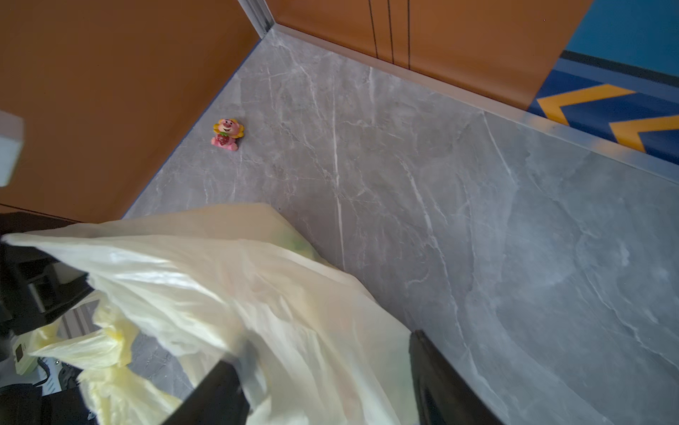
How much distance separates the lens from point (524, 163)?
1.075 ft

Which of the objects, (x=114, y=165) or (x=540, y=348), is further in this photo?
(x=114, y=165)

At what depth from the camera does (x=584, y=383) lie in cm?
25.6

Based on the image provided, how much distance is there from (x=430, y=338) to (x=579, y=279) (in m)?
0.176

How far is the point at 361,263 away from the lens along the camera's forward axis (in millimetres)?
352

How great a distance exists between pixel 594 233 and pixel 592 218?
16 mm

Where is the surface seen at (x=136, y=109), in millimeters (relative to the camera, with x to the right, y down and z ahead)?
(-432, -205, 493)

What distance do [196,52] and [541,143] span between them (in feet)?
2.196

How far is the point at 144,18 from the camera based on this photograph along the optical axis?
434mm

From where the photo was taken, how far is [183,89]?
53.3cm

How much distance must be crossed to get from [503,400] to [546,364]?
5.8 cm

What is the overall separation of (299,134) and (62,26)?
16.19 inches

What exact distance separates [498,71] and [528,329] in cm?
32.1

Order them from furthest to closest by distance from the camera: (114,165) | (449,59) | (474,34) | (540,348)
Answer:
(114,165)
(449,59)
(474,34)
(540,348)

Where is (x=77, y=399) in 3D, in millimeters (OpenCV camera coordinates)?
(-429, 286, 388)

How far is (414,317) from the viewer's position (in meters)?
0.314

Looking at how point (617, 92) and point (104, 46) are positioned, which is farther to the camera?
point (104, 46)

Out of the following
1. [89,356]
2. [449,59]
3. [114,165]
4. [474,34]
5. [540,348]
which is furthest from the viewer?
[114,165]

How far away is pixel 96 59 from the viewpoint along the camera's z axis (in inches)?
16.33

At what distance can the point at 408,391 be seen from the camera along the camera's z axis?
0.108 m

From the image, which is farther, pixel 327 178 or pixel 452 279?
pixel 327 178

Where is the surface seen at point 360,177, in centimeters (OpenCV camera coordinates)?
(3.4, -5.4, 39.0)

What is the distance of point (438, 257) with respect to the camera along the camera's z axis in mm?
326
